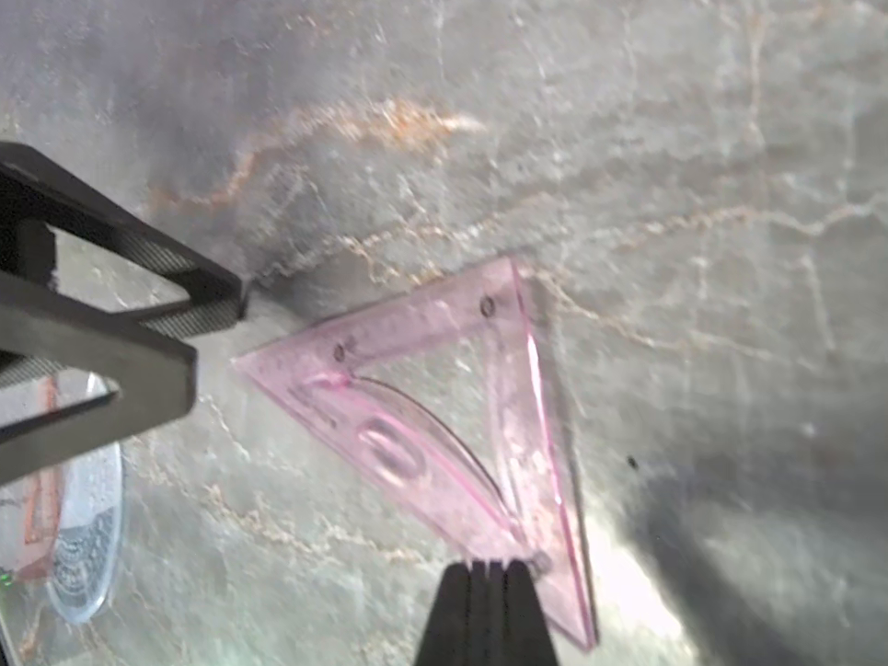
[INFO] the pinkish triangle ruler at pixel [512, 513] depth along approach from the gripper tips (inches): 1
